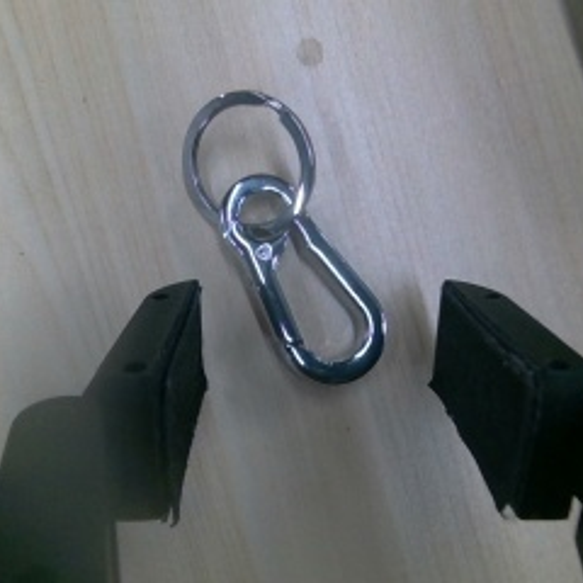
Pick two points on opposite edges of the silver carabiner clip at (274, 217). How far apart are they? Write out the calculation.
True span ≈ 6.9 cm
Endpoints: (216, 100), (355, 378)
Span in the image = √((355 − 216)² + (378 − 100)²) = 311 px
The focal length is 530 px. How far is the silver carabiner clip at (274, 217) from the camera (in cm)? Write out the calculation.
Depth = focal length × true span / span in the image = 530 × 6.9 / 311 = 11.8 cm
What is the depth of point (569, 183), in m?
0.12
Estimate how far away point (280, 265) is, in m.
0.12
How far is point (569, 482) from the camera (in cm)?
6.9
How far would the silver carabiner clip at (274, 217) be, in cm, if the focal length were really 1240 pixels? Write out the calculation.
Depth = focal length × true span / span in the image = 1240 × 6.9 / 311 = 27.5 cm
